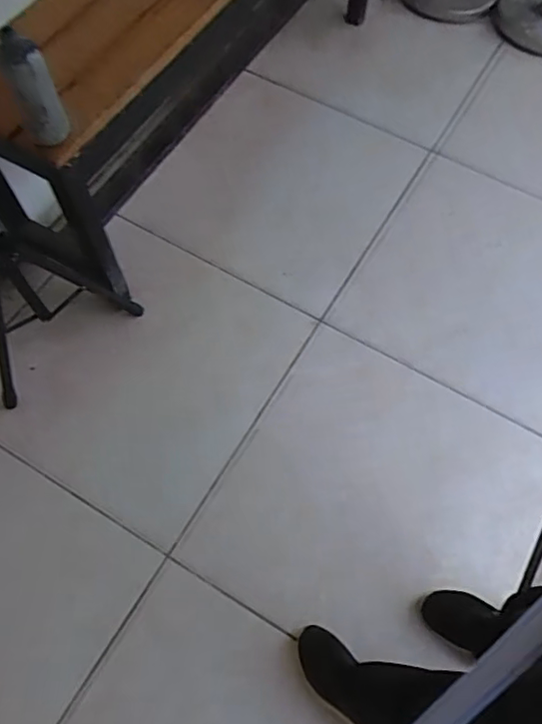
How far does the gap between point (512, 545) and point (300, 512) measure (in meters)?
0.421

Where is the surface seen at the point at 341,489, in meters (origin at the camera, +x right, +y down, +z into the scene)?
(0.149, 0.268, 1.195)

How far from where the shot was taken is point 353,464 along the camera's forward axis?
1217 millimetres

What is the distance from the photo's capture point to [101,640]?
1.062 metres

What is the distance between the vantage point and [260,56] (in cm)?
161.2

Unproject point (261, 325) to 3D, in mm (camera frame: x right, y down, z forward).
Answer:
(-23, -87, 1366)

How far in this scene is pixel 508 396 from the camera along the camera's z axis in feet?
4.118

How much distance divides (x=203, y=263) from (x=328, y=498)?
25.57 inches

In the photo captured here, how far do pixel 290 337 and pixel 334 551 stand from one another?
0.500 meters

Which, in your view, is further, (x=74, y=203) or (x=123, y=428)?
(x=123, y=428)

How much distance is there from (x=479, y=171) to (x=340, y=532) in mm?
992

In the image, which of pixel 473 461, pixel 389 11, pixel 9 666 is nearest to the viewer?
pixel 9 666

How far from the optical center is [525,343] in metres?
1.317

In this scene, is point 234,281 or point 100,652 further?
point 234,281

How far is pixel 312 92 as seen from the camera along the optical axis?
1.634 m

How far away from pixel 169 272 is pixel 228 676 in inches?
34.62

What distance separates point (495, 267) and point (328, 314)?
438 mm

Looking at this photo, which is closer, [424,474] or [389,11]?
[424,474]

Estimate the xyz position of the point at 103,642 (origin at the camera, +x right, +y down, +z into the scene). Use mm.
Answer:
(-312, 521, 1059)

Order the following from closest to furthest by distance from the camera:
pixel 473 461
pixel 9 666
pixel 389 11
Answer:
pixel 9 666, pixel 473 461, pixel 389 11

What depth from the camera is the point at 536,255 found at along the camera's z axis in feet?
4.634

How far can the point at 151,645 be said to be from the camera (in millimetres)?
1045

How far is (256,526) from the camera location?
1.145 m
